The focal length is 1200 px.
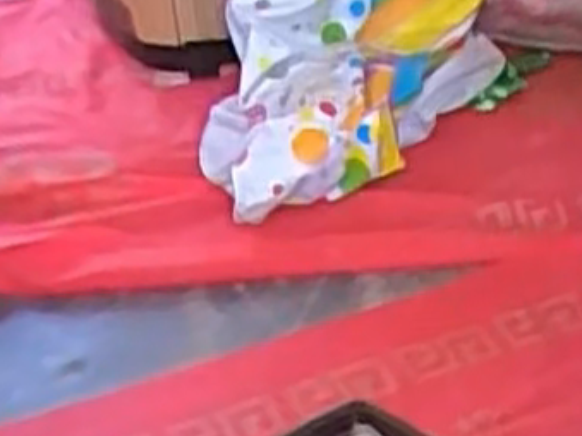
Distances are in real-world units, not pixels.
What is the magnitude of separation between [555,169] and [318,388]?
1.393 feet

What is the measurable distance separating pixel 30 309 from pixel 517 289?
52.5 centimetres

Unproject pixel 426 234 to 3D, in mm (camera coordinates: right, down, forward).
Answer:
(151, 19, 1344)

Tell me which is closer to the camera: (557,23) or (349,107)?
(349,107)

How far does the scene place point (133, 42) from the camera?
75.54 inches

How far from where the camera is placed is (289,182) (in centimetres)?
140.1

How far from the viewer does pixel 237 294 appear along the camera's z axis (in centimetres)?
136.6

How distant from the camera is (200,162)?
158.5 cm

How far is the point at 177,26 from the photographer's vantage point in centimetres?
190.2

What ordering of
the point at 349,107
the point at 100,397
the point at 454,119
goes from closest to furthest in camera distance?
the point at 100,397
the point at 349,107
the point at 454,119

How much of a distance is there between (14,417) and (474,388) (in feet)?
1.475

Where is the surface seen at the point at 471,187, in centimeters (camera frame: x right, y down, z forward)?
(21.9, -3.6, 146.2)

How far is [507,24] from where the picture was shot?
1717 mm

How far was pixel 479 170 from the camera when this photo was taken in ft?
4.841

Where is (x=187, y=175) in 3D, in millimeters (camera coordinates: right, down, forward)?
(-126, -54, 1566)

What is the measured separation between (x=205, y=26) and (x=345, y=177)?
0.523 meters

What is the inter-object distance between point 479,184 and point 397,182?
0.100 meters

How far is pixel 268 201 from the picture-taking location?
141.6cm

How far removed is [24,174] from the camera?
1.585m

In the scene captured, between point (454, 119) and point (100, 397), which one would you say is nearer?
point (100, 397)

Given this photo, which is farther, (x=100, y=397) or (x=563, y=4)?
(x=563, y=4)

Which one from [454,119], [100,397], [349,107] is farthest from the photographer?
[454,119]

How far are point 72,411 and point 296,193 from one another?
13.96 inches
